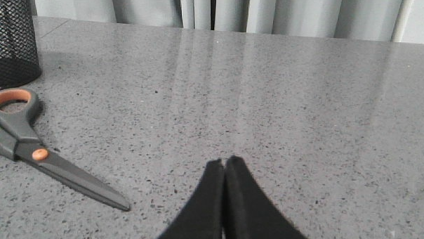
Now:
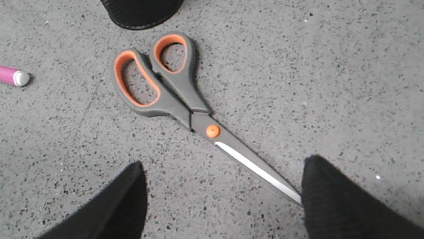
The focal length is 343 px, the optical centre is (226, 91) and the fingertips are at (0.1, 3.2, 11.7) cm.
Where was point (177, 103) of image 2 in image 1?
[5, 133]
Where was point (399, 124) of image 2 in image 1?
[221, 151]
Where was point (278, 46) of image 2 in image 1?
[124, 107]
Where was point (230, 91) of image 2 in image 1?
[69, 132]
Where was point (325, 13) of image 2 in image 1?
[167, 92]
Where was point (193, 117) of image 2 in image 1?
[19, 145]
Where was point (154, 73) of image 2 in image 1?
out of view
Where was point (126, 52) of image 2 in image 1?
out of view
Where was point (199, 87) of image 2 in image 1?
[35, 129]
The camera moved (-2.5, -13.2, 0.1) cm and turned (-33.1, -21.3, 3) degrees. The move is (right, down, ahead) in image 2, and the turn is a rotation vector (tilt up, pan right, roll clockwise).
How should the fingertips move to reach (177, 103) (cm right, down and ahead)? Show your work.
In image 1: (5, 133)
Lens distortion: small
With the camera's turn undone = (5, 133) rotated by (33.1, 21.3, -3) degrees = (145, -62)
Parallax in y = -62 - 103 = -165 px
Pixels from centre = -62 - 91 = -153 px
Depth = (focal length * move down - pixels from centre * move ahead) / parallax = (343 * (-13.2) - (-153) * 0.1) / (-165) = (-4527.6 - (-15.3)) / (-165) = -4512.3 / (-165) = 27.3 cm
Right of the camera = (x - centre x) * depth / focal length = (177 - 226) * 27.3 / 343 = -3.9 cm
Down from the camera = (y - centre y) * depth / focal length = (103 - 91) * 27.3 / 343 = 1.0 cm
From the fingertips = (right, down, depth) - fingertips = (-3.9, 1.0, 27.3) - (0.1, 3.2, 11.7) = (-4.0, -2.2, 15.6) cm
Is that point where the fingertips would close? no
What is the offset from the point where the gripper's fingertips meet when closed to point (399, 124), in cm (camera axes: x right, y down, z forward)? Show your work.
In image 1: (221, 151)
Lens distortion: small
With the camera's turn undone = (221, 151) rotated by (33.1, 21.3, -3) degrees = (361, -65)
Parallax in y = -65 - 124 = -189 px
Pixels from centre = -65 - 91 = -156 px
Depth = (focal length * move down - pixels from centre * move ahead) / parallax = (343 * (-13.2) - (-156) * 0.1) / (-189) = (-4527.6 - (-15.6)) / (-189) = -4512 / (-189) = 23.9 cm
Right of the camera ≈ 11.9 cm
Down from the camera ≈ 2.3 cm
From the fingertips = (right, down, depth) - fingertips = (11.9, 2.3, 23.9) - (0.1, 3.2, 11.7) = (11.8, -0.9, 12.2) cm
Is that point where the fingertips would close? no
